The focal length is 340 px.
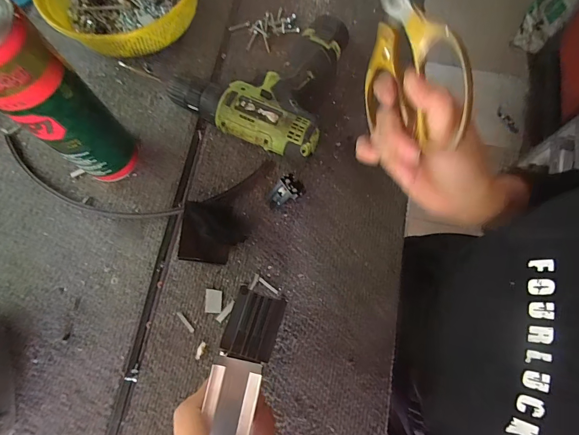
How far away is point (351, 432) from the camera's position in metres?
0.34

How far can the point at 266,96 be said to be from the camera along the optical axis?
38.8cm

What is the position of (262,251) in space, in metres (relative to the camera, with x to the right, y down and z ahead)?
(-0.030, 0.038, 0.385)

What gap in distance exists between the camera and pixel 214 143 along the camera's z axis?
1.377 feet

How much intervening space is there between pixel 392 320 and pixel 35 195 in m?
0.42

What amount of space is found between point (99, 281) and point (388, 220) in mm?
326

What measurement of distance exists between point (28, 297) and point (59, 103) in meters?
0.21

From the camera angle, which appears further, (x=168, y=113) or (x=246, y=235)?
(x=168, y=113)

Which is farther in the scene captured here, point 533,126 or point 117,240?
point 533,126

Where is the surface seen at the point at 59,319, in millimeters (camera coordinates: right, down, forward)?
(-237, 105, 355)

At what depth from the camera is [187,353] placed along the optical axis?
13.85 inches

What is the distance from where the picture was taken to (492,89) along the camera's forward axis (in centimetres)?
149.8

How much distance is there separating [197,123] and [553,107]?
150.8 cm

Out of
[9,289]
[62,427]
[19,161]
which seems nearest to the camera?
[62,427]

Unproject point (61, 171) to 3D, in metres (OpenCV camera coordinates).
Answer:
(-0.268, -0.054, 0.404)

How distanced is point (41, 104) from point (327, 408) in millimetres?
367

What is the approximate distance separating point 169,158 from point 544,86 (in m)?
1.54

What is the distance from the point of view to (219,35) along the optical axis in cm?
47.0

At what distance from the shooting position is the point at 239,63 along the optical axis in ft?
1.49

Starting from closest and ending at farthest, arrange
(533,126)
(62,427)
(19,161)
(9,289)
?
(62,427) < (9,289) < (19,161) < (533,126)

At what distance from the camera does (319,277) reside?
377 mm

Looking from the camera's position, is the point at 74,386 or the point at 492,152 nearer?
the point at 74,386

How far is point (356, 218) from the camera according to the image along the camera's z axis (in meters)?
0.40
